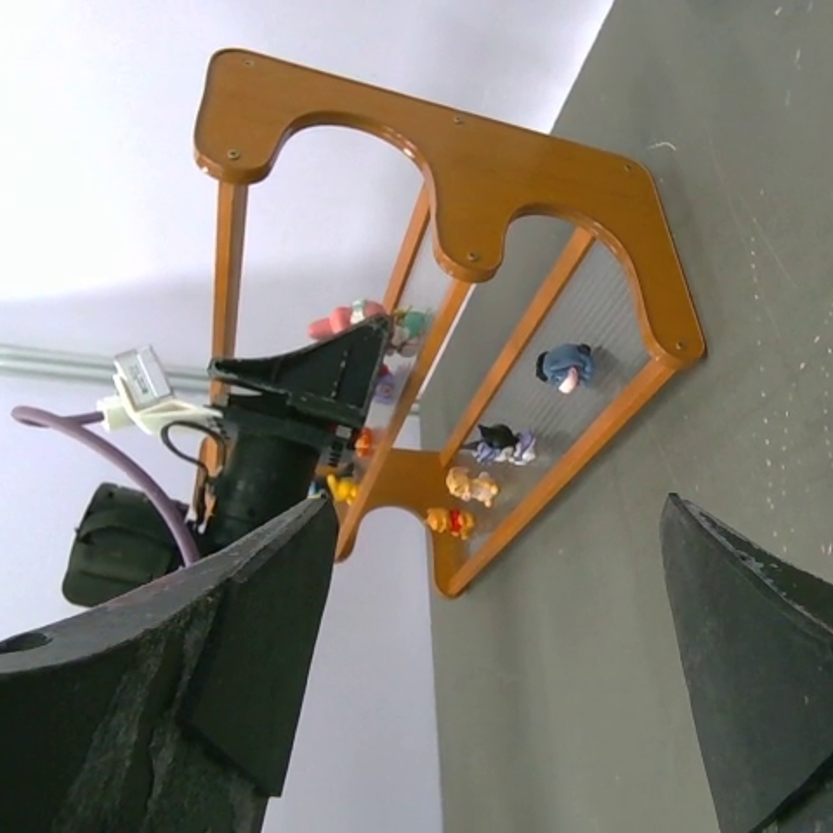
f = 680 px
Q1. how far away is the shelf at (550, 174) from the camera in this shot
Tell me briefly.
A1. Around 46.2cm.

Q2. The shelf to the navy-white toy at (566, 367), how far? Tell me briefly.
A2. It's about 14.0cm.

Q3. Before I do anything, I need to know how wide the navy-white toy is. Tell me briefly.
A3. Somewhere near 4.6cm.

